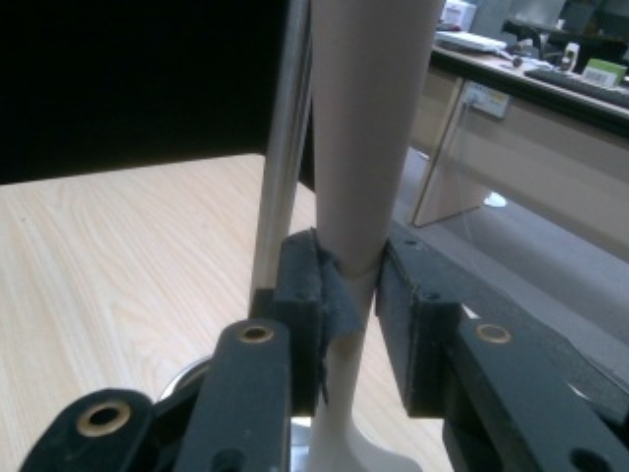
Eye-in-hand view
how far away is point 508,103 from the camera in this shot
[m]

The camera is 1.501 metres from point 508,103.

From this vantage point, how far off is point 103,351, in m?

I'd say 0.380 metres.

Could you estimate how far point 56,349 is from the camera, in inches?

About 14.7 inches.

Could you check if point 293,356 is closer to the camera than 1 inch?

no

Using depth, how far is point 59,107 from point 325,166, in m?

My estimate is 0.899 metres.

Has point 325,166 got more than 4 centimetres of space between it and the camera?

yes

